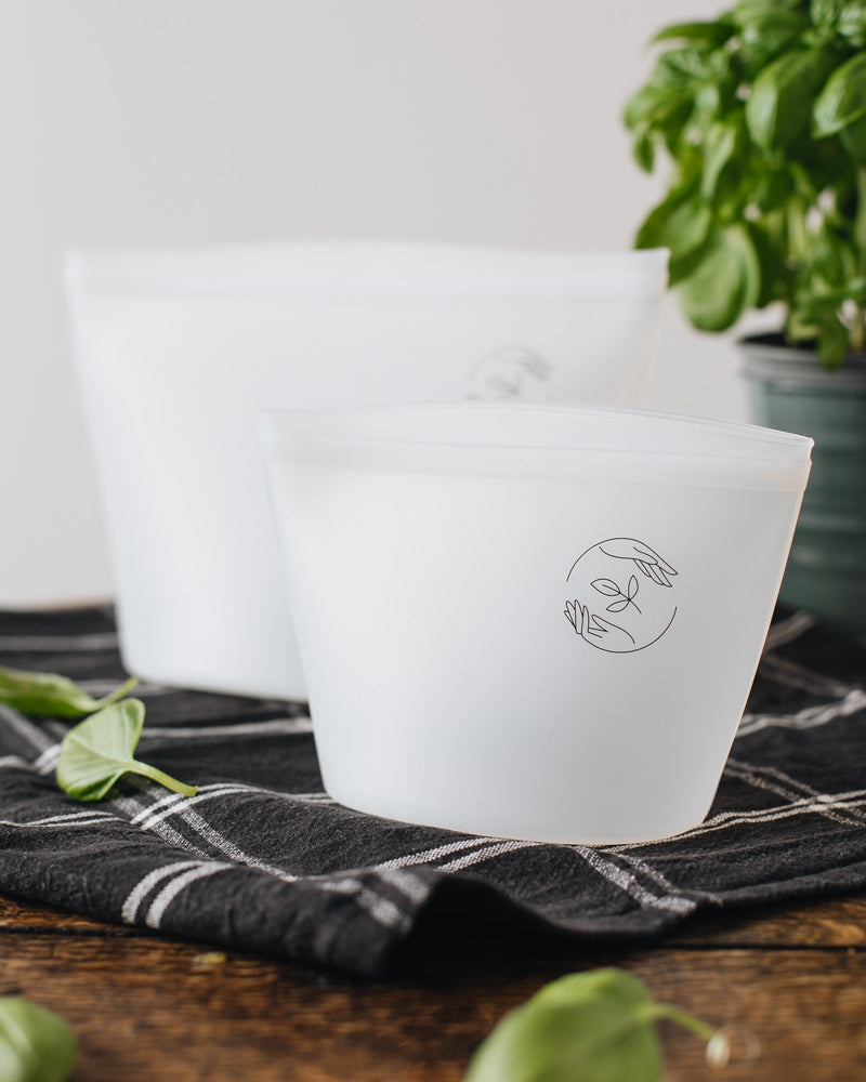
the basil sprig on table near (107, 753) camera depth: 619 mm
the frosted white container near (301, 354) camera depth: 688 mm
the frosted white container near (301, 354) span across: 229 mm
